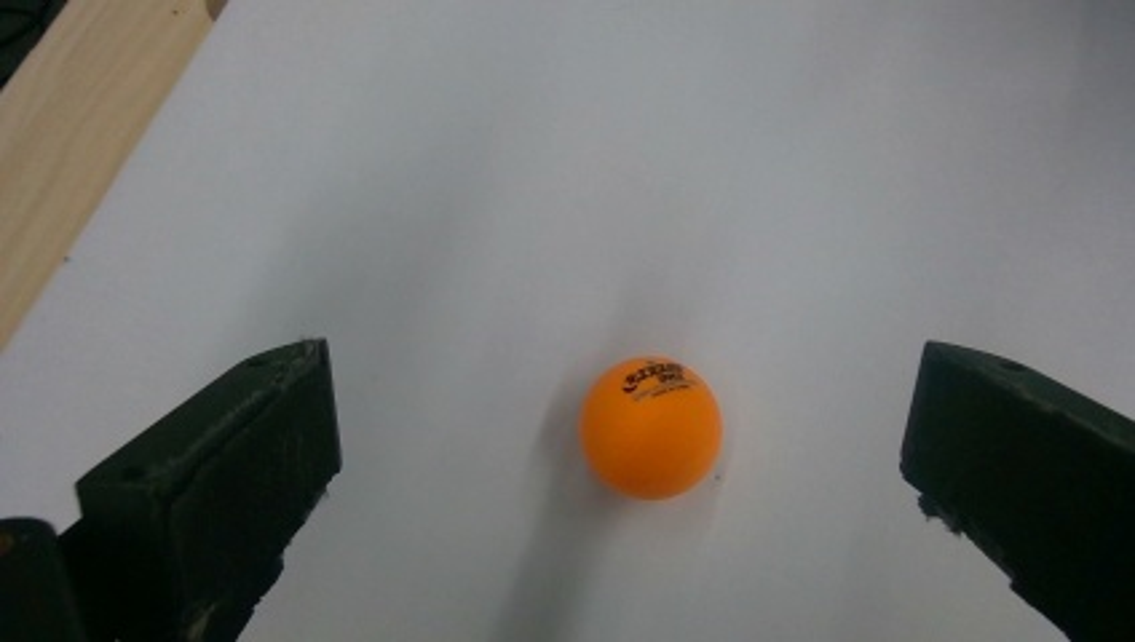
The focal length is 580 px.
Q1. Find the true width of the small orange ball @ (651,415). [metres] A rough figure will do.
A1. 0.04 metres

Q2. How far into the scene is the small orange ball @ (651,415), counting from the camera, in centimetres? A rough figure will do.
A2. About 15 centimetres.

